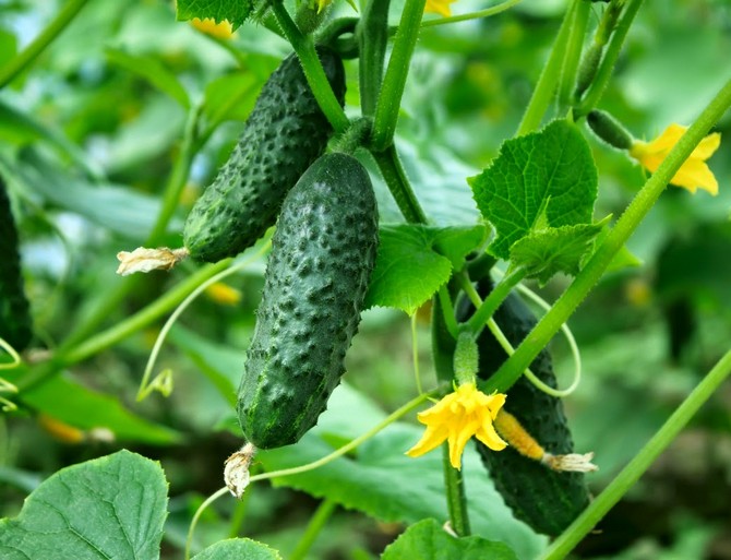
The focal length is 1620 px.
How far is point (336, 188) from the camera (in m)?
0.537
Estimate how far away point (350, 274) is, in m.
0.533
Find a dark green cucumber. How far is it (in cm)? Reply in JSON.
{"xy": [309, 301], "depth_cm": 52.6}
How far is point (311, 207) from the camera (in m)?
0.535
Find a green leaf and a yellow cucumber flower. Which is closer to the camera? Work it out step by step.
Green leaf: at (90, 409), depth ~ 80.4 cm
Yellow cucumber flower: at (460, 423), depth ~ 54.1 cm
Depths: 54.1 < 80.4
Closer to the camera: yellow cucumber flower
